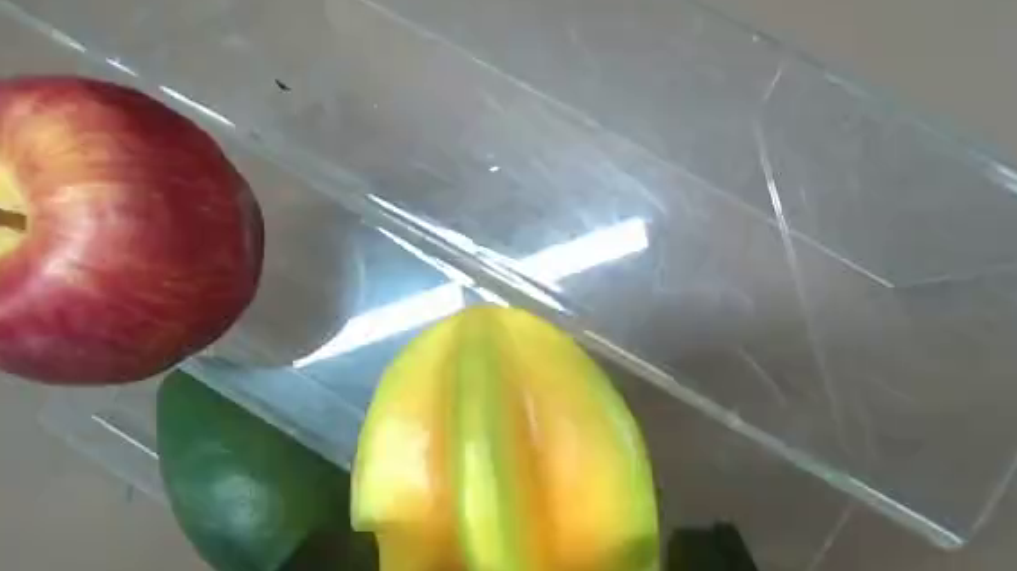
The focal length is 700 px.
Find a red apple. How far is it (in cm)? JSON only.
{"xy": [115, 232], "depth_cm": 15.5}
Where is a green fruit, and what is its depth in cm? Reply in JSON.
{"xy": [248, 483], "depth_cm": 23.2}
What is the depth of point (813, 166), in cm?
29.3
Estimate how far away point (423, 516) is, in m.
0.152
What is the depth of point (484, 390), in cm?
15.6
